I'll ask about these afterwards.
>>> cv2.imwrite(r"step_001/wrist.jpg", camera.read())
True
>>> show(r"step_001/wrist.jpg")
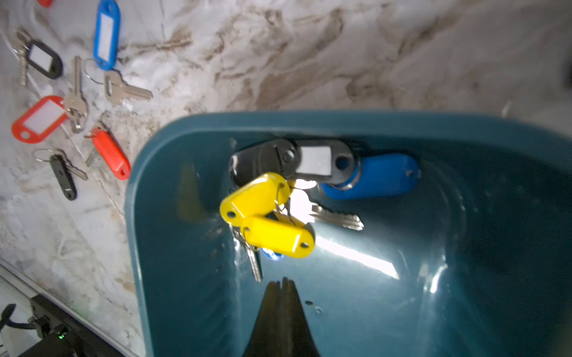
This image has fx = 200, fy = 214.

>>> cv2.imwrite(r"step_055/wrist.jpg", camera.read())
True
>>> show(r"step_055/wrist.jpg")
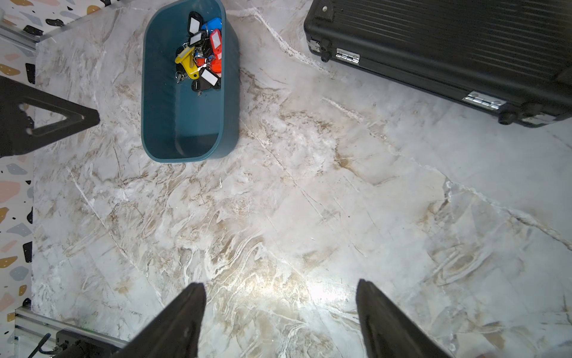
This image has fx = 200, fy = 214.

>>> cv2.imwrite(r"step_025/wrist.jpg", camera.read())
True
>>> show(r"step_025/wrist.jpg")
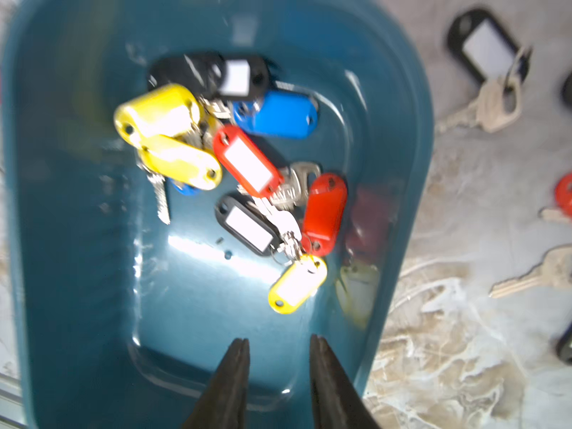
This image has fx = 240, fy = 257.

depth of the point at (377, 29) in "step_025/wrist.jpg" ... 3.1 inches
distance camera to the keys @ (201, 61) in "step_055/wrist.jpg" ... 14.6 inches
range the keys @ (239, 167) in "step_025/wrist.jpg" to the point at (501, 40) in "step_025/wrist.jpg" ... 6.0 inches
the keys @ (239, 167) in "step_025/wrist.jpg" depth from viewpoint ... 5.6 inches
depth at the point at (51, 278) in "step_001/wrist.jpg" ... 11.5 inches
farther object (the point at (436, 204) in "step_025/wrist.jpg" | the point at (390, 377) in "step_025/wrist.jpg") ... the point at (390, 377) in "step_025/wrist.jpg"
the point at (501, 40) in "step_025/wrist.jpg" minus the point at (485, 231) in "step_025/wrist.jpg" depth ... -0.9 inches
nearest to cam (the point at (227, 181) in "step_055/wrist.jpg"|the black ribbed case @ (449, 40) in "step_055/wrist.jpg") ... the black ribbed case @ (449, 40) in "step_055/wrist.jpg"
